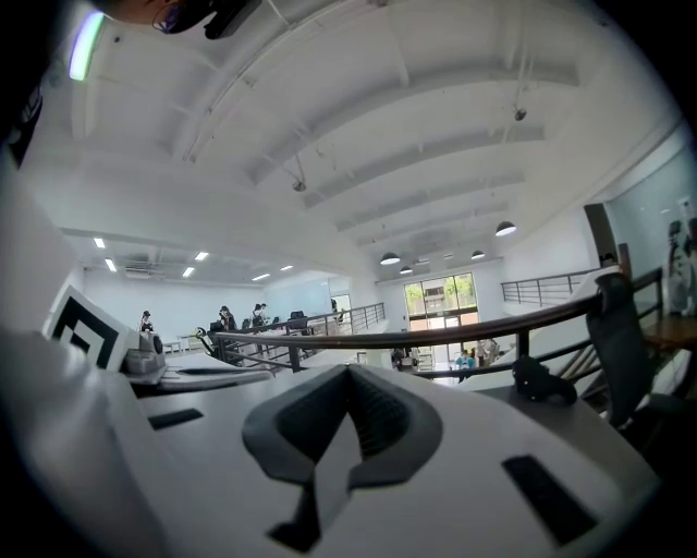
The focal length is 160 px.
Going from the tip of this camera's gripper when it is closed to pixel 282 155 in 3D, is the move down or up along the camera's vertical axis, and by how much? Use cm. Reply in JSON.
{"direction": "up", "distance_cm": 212.1}

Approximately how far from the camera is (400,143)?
7.924 feet

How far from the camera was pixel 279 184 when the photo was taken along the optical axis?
2863 millimetres

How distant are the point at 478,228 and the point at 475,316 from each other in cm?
342.2

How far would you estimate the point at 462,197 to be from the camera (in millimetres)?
3808

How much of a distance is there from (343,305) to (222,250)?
13.426 feet

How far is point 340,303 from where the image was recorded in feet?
18.426

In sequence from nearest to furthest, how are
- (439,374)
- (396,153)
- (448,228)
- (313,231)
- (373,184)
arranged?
(439,374) < (396,153) < (373,184) < (313,231) < (448,228)

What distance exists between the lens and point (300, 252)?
3672mm

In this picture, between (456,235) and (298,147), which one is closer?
(298,147)

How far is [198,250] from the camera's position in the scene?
1.784 meters

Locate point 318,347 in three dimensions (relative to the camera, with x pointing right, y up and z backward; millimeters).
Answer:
(-205, -409, -1028)

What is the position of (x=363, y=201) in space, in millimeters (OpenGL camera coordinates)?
(349, 2195, -4069)

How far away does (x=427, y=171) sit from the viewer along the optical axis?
10.131 ft

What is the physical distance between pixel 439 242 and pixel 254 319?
6.926 metres

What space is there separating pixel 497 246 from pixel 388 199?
4.913 meters

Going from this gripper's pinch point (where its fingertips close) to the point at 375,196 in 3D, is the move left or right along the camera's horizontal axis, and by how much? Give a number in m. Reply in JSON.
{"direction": "right", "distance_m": 0.658}

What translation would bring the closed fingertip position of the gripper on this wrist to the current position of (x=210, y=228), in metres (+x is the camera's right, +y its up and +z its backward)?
(-1.996, 0.860, -1.789)

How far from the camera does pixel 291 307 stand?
5.932 m

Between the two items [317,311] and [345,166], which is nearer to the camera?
[345,166]

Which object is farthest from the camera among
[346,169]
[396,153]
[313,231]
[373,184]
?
[313,231]

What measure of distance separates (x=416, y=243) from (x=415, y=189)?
8.842 feet

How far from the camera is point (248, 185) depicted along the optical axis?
2.426m

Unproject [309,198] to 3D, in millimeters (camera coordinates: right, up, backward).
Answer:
(-987, 2102, -3736)

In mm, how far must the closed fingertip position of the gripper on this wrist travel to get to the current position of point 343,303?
5521

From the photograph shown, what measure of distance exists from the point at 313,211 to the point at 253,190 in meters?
1.841
